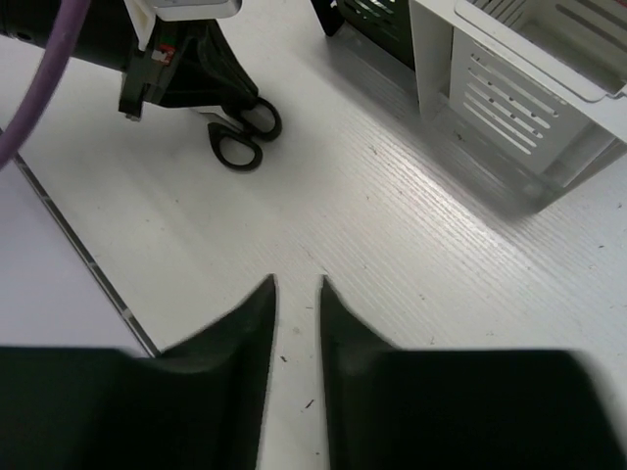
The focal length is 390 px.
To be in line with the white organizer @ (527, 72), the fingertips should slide 9 cm to the right.
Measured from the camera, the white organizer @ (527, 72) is 15 cm away.
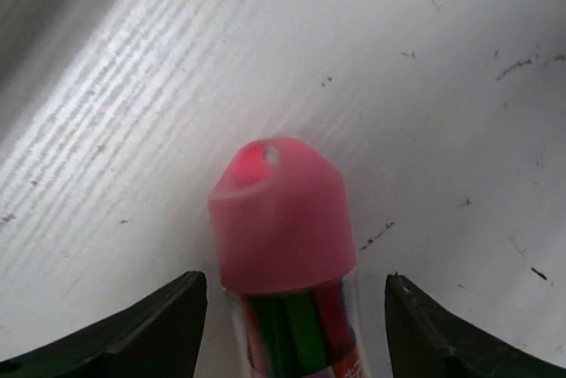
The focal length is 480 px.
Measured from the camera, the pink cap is 13 cm away.
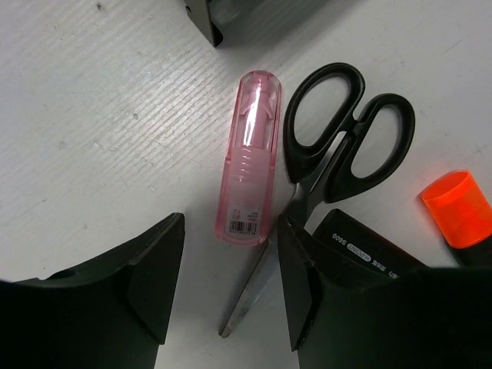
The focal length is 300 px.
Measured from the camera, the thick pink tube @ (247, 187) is 15 cm away.
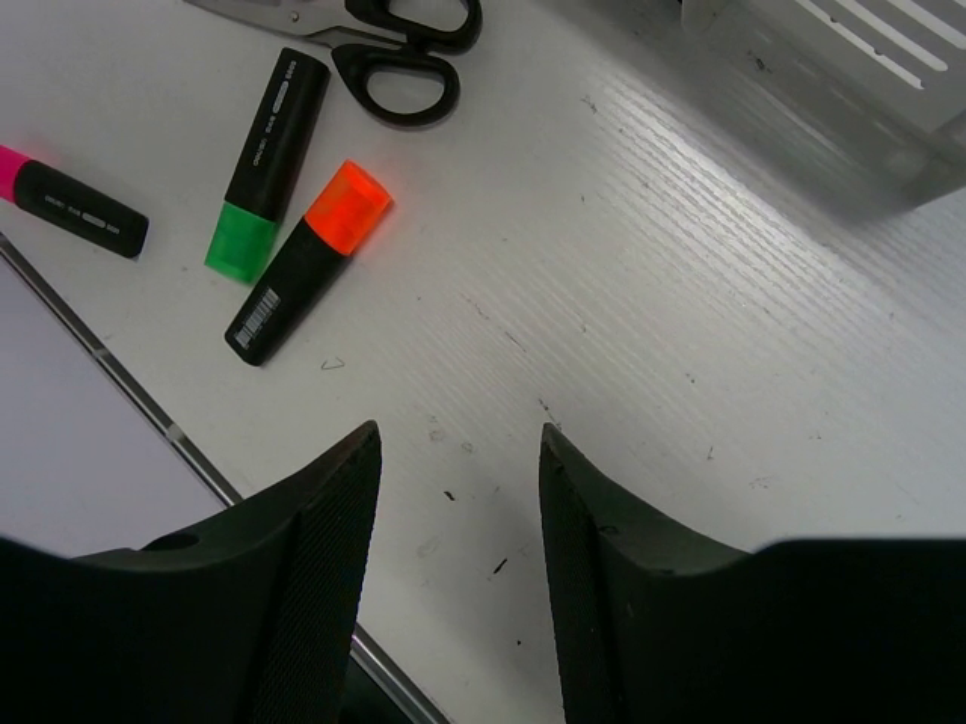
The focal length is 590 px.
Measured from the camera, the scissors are 26 cm away.
